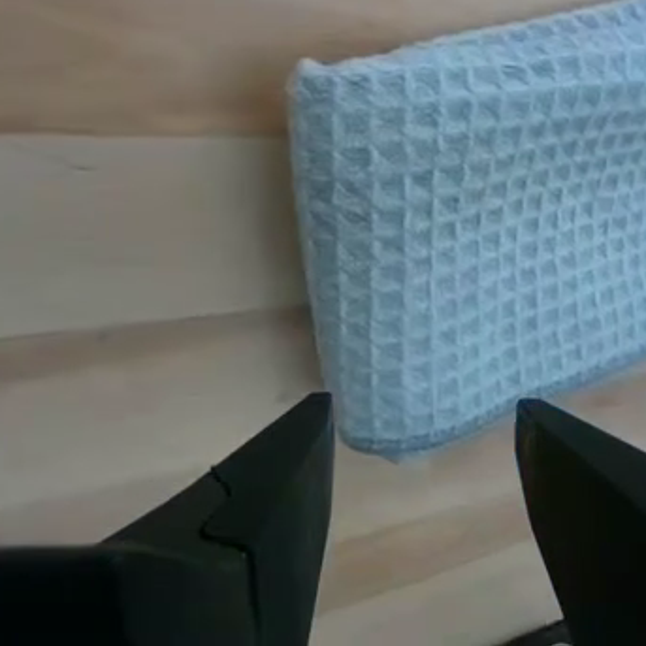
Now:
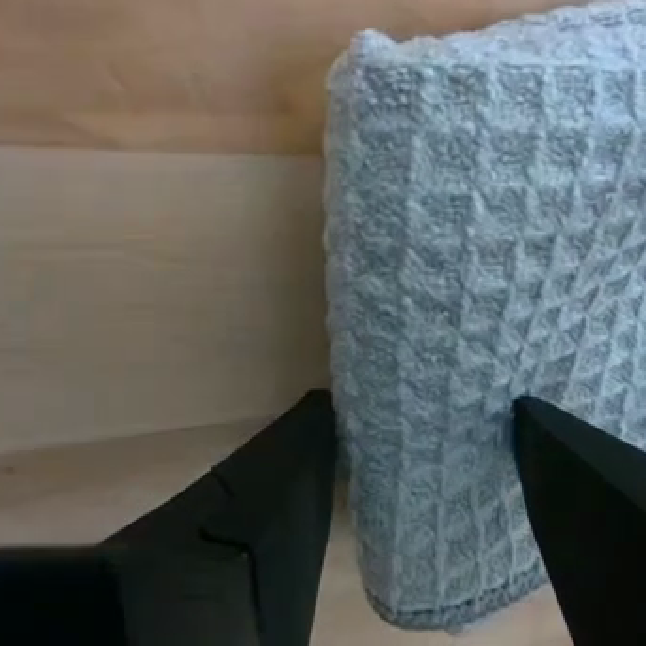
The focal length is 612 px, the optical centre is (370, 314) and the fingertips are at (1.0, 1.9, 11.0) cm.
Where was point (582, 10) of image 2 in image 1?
[453, 37]
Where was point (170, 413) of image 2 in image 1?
[201, 303]
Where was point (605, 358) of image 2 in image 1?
[497, 272]
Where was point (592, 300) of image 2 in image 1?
[478, 222]
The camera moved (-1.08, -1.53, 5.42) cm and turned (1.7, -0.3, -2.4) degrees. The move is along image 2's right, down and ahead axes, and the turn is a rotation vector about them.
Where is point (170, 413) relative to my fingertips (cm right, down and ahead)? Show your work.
Same point in image 1: (201, 303)
Lens distortion: small
Corrected for the turn = (201, 303) rotated by (-1.7, 0.3, 2.4) degrees = (205, 314)
Parallax in y = 314 − 413 = -99 px
Pixels from centre = 314 − 314 = 0 px
Depth = (focal length × move down − pixels from centre × move ahead) ÷ parallax = (612 × (-1.53) − 0 × 5.42) ÷ (-99) = (-936.36 − 0) ÷ (-99) = -936.36 ÷ (-99) = 9.5 cm
Right of the camera = (x − centre x) × depth ÷ focal length = (170 − 370) × 9.5 ÷ 612 = -3.1 cm
Down from the camera = (y − centre y) × depth ÷ focal length = (413 − 314) × 9.5 ÷ 612 = 1.5 cm
Offset = (right, down, depth) − fingertips = (-3.1, 1.5, 9.5) − (1.0, 1.9, 11.0) = (-4.1, -0.4, -1.5) cm
Between the fingers? maybe
